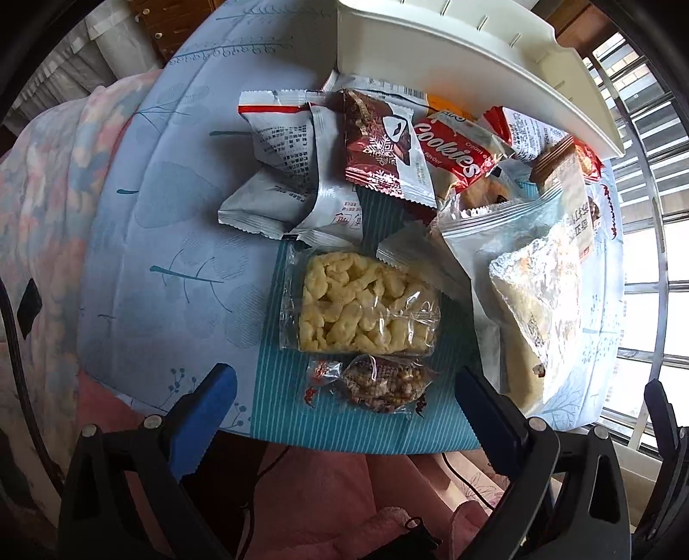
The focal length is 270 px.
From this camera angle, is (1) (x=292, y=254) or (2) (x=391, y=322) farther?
(1) (x=292, y=254)

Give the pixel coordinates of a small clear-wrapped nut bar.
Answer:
(378, 384)

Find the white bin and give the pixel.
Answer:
(451, 56)

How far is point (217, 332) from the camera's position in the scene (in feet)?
0.61

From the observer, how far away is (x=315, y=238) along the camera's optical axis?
0.17m

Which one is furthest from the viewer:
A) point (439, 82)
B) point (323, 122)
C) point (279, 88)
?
point (279, 88)

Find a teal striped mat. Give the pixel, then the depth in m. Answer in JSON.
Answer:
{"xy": [357, 422], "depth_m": 0.196}

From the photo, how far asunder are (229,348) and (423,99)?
0.26 m

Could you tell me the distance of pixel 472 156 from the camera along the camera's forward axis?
0.12m

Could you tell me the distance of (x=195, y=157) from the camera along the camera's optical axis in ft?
0.61

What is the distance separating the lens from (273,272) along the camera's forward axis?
191 millimetres

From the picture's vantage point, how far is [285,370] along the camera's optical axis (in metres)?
0.19

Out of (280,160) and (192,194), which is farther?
(192,194)

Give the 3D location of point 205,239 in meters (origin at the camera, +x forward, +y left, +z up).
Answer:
(0.186, 0.108, 0.042)

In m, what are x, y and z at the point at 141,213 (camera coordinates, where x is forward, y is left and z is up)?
(0.179, 0.180, 0.070)

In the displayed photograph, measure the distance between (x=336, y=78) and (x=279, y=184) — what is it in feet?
0.42

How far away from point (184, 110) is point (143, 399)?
0.918 feet

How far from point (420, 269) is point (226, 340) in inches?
5.87

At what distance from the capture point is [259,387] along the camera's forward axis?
189 mm

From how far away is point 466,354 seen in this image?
0.670ft
